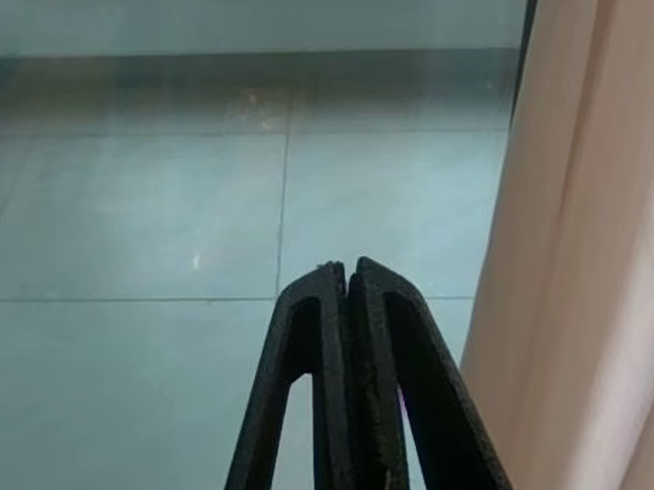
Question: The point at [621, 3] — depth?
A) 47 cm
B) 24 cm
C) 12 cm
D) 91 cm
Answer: A

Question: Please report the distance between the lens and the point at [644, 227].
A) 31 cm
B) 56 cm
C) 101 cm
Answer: B

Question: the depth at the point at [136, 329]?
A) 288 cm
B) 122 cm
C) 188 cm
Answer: B

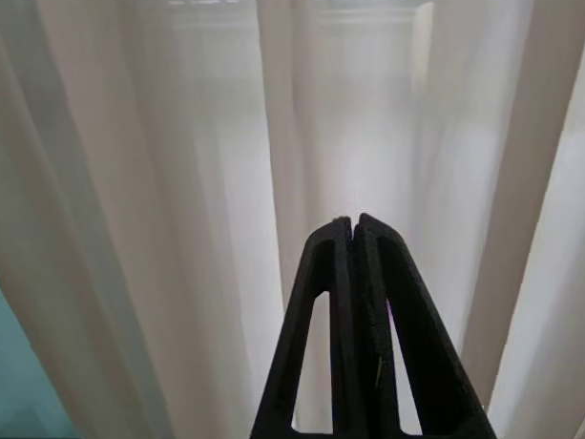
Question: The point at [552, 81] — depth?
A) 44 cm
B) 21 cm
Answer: A

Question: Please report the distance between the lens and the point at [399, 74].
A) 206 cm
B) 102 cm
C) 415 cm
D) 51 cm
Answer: D

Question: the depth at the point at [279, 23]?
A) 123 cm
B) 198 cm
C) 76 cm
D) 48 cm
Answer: D

